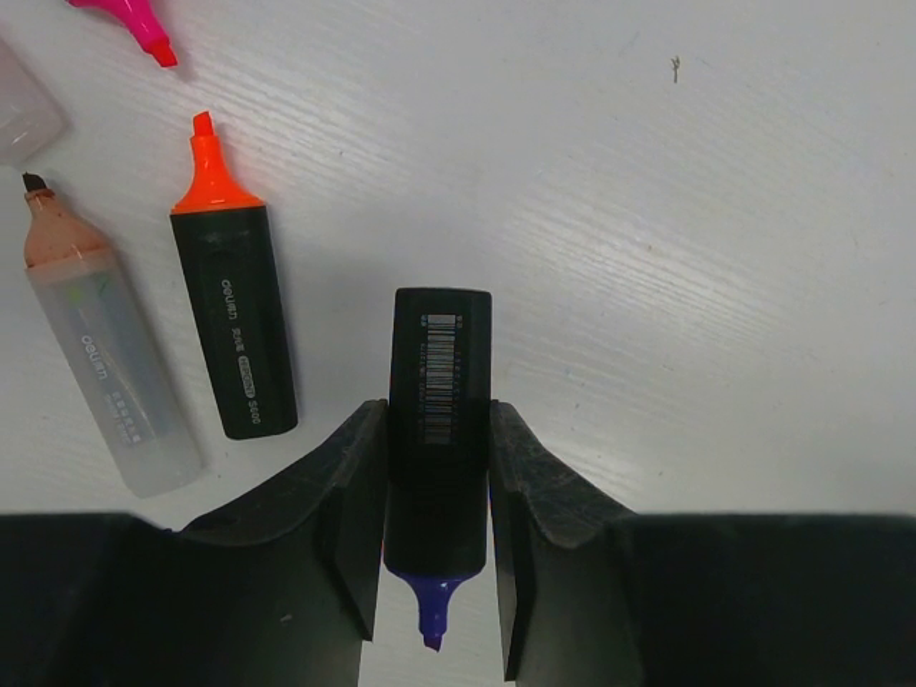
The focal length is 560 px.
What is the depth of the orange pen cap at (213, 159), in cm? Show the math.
True size ≈ 2.9 cm
Endpoints: (209, 114), (218, 210)
Size in the image = √((218 - 209)² + (210 - 114)²) = 96 px
Distance from the camera = focal length × true size / size in the image = 560 × 2.9 / 96 = 16.9 cm
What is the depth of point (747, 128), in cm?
19.4
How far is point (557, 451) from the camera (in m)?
0.210
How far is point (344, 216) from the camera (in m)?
0.179
